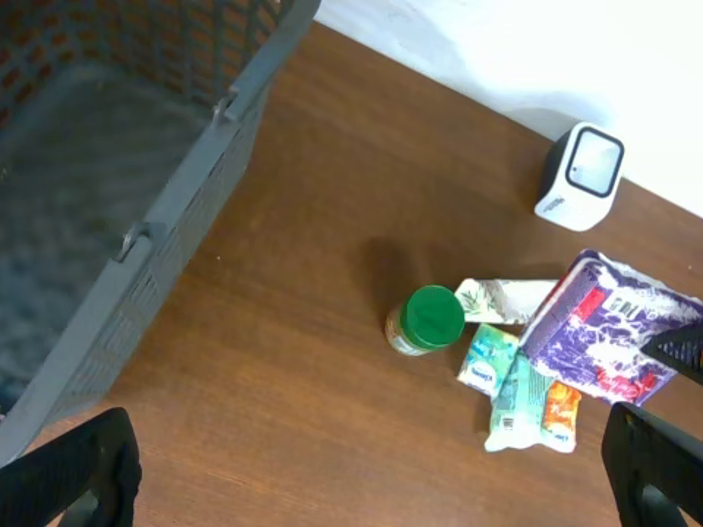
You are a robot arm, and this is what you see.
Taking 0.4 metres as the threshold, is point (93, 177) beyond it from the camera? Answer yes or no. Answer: yes
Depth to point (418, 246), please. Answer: roughly 0.616 metres
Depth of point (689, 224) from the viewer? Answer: roughly 0.737 metres
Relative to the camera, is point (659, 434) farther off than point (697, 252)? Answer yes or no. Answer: no
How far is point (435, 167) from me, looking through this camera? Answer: roughly 0.660 metres
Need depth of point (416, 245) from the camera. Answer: roughly 0.616 metres
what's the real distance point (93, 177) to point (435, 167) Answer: roughly 0.424 metres
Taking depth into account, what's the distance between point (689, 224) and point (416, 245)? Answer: roughly 0.478 metres
